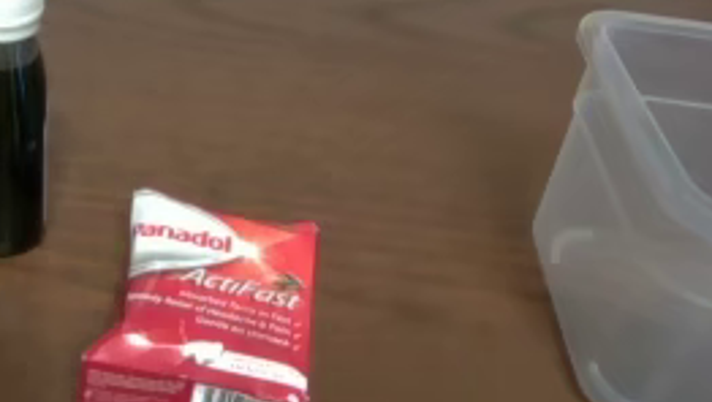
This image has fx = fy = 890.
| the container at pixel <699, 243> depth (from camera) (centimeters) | 27.2 |
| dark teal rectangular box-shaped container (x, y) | not found |
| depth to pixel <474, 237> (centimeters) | 39.7 |
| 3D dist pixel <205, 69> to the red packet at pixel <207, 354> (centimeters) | 21.7 |
